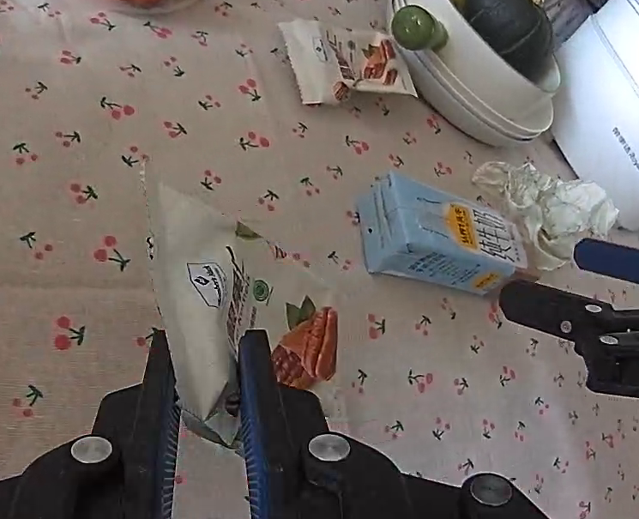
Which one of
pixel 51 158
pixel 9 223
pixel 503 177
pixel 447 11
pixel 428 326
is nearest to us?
pixel 9 223

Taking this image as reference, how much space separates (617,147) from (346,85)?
0.31 metres

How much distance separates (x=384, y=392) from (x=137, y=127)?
0.19 meters

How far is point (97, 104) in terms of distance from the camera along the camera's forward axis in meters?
0.24

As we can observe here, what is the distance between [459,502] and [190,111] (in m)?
0.26

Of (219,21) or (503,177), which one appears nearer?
(219,21)

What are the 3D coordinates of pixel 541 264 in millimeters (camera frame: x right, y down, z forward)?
(170, 7, 375)

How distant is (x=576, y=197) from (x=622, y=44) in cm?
21.8

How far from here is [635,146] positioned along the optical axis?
44.6 centimetres

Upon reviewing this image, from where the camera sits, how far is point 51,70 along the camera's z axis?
23.7cm

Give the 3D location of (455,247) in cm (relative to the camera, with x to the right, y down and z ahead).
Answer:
(7.7, -0.6, 29.0)

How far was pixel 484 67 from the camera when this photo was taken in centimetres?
35.6

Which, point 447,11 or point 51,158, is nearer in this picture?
point 51,158

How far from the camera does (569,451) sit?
0.33 m

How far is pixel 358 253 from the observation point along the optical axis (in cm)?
29.9

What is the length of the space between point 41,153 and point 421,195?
203 millimetres

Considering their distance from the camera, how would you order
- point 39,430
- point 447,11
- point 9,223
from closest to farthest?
point 39,430, point 9,223, point 447,11

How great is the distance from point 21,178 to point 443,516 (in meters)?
0.22

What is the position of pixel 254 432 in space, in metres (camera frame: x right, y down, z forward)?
(-0.010, 0.029, 0.085)

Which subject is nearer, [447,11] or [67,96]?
[67,96]

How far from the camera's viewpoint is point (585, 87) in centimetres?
46.9

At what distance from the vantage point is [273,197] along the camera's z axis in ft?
0.93

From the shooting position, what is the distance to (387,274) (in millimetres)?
300
